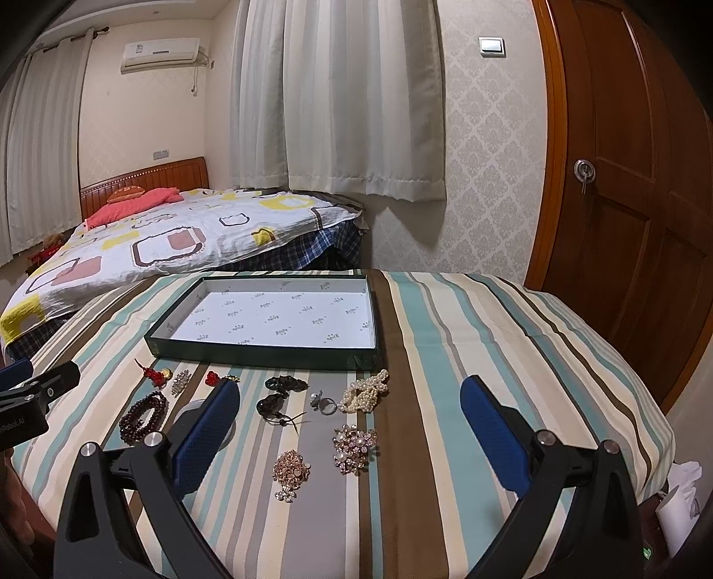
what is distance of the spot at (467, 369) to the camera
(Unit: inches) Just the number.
12.7
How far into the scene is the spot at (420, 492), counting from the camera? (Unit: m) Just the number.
0.187
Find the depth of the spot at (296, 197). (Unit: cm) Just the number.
121.9
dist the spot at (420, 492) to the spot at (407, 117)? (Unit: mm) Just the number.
941
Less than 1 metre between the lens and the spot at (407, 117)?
Yes
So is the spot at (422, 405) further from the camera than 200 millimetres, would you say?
Yes
